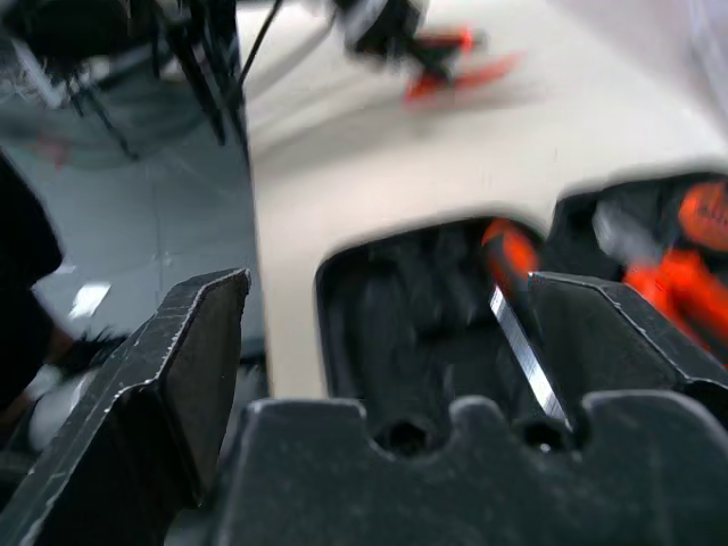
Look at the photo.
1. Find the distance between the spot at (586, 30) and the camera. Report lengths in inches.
about 18.8 in
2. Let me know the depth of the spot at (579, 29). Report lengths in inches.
about 19.0 in
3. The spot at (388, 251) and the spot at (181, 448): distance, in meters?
about 0.211 m
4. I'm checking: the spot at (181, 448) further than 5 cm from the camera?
yes
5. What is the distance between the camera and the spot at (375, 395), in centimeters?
about 22.1 cm
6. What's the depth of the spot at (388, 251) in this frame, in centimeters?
about 26.6 cm
